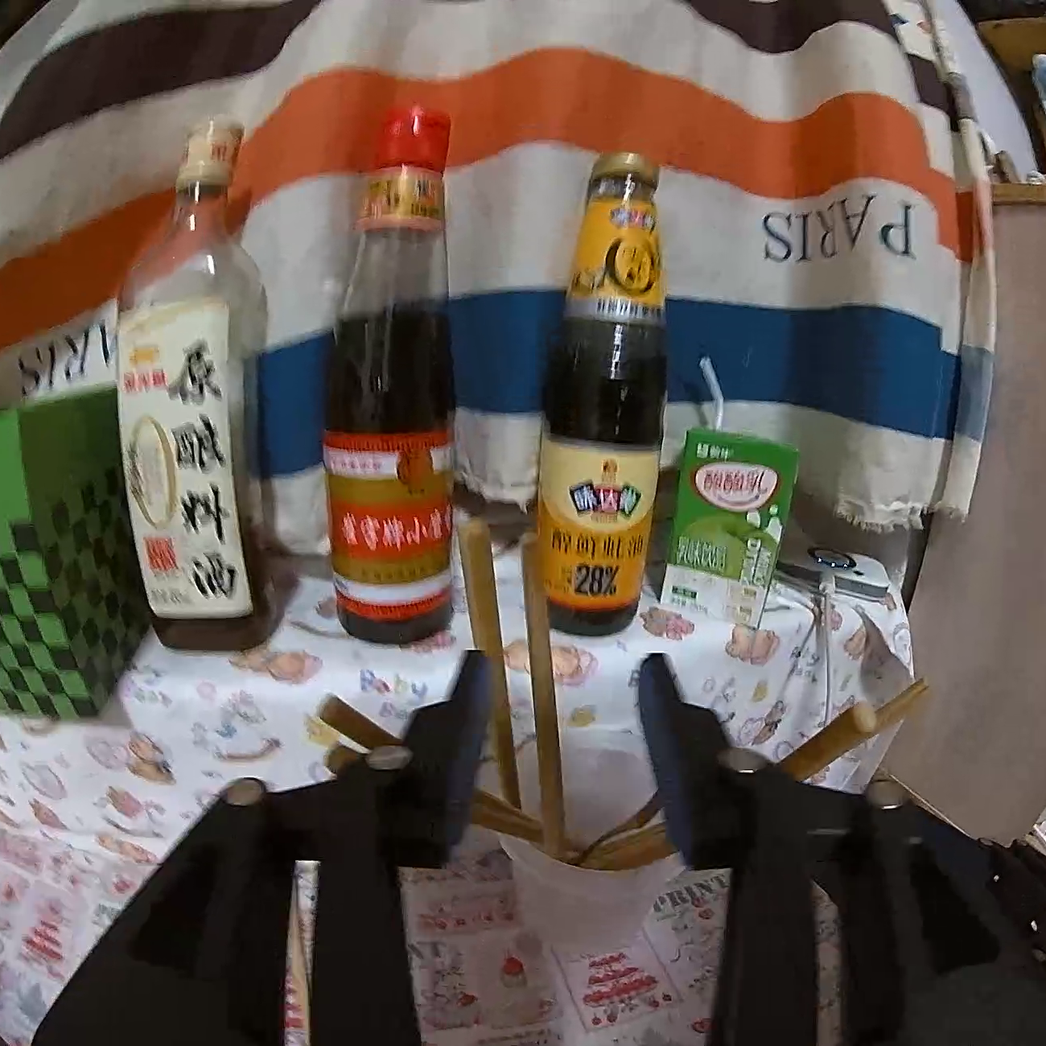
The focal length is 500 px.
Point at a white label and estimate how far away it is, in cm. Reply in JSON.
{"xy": [175, 426], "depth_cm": 15.6}
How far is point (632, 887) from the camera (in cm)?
16.3
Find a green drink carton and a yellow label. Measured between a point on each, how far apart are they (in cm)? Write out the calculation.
Green drink carton: pixel (734, 481), depth ≈ 25.9 cm
Yellow label: pixel (595, 488), depth ≈ 22.5 cm
Gap in the image plane ≈ 8.0 cm
Depth gap = 25.9 - 22.5 = 3.4 cm
Total distance = √(gap in the image plane² + depth gap²) = √(8.0² + 3.4²) = 8.7 cm
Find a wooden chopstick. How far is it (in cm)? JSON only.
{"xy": [475, 539], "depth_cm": 12.3}
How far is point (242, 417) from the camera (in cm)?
18.2
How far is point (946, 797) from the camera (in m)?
0.276
